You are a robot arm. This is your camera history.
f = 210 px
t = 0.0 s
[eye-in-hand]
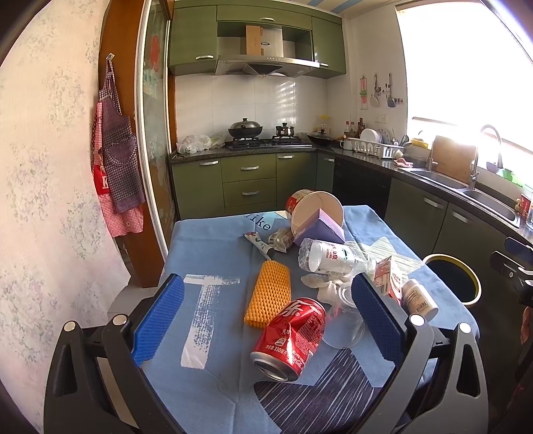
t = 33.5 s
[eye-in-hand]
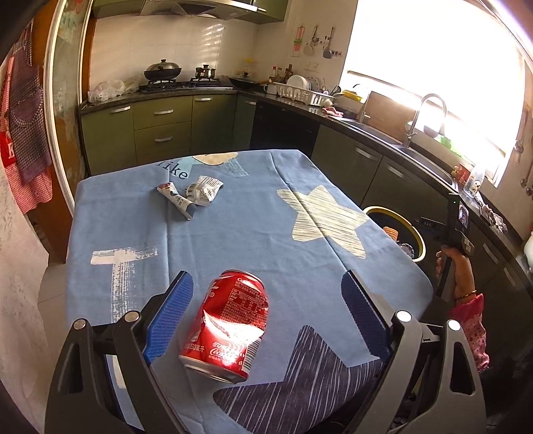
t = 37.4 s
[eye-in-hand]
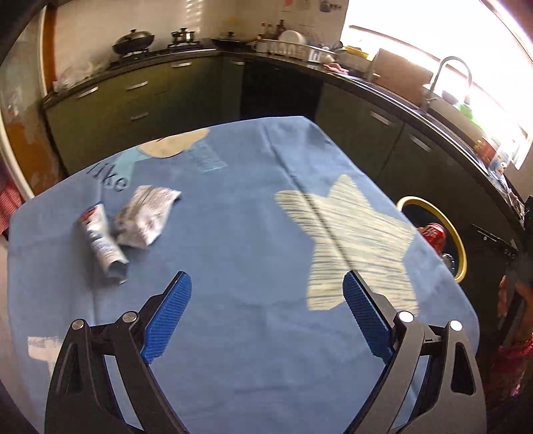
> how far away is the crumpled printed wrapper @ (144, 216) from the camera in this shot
roughly 0.18 metres
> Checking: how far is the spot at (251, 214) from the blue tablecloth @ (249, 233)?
roughly 0.03 metres
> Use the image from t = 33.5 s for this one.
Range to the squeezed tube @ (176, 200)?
roughly 0.32 metres
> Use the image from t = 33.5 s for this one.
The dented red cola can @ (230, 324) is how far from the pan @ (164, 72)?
roughly 1.68 metres
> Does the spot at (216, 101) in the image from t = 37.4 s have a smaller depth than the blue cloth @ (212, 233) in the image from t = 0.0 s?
no
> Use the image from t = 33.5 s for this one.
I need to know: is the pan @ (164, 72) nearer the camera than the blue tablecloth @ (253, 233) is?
no
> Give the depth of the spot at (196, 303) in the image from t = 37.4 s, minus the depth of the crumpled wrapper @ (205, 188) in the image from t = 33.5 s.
-0.20 metres
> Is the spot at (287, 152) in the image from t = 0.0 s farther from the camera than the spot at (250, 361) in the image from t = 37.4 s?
yes
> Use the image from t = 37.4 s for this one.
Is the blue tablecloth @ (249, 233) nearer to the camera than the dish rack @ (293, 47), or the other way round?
the blue tablecloth
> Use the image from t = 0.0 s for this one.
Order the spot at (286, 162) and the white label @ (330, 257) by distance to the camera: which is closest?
the white label @ (330, 257)
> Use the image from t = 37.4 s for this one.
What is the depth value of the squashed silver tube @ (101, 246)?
roughly 0.15 metres
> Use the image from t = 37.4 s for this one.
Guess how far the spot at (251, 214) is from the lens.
roughly 0.23 metres
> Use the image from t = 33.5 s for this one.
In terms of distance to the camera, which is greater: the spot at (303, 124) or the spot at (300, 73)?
the spot at (300, 73)
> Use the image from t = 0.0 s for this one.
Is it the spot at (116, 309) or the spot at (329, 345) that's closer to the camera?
the spot at (329, 345)
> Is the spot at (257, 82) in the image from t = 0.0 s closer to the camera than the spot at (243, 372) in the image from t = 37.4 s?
no
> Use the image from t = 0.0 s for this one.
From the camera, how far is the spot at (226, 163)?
roughly 1.56 metres
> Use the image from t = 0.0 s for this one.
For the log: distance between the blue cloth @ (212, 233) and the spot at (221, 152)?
roughly 1.16 metres
